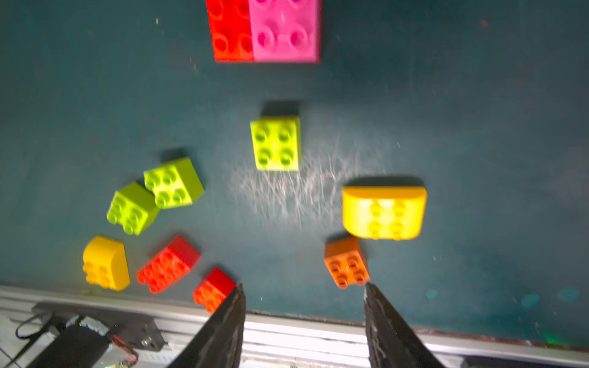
As seen in the photo, from the gripper the orange-brown brick at (346, 263) is off to the right.
Increasing the gripper's distance from the lime green brick at (275, 132) requires a lateral move to the right.
Judged by distance to the camera, the pink square versus the orange-brown brick at (346, 263) is closer.
The displacement taking the lime green brick at (275, 132) to the pink square at (285, 21), expressed in the camera's left/right, up/down and forward/back, is 0.9 centimetres to the right, 4.0 centimetres up and 4.1 centimetres back.
In image terms, the vertical direction the orange-brown brick at (346, 263) must move to reach the pink square is up.
